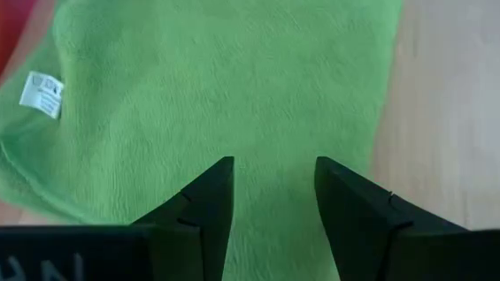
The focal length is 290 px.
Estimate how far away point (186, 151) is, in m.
0.147
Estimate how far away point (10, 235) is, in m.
0.034
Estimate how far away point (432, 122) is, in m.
0.131
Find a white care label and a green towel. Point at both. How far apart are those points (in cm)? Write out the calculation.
White care label: at (42, 95), depth ≈ 16.4 cm
Green towel: at (219, 60), depth ≈ 16.0 cm
Difference across the image ≈ 10.5 cm
Depth difference = 16.4 - 16.0 = 0.4 cm
Total distance = sqrt(difference across the image^2 + depth difference^2) = sqrt(10.5^2 + 0.4^2) = 10.5 cm
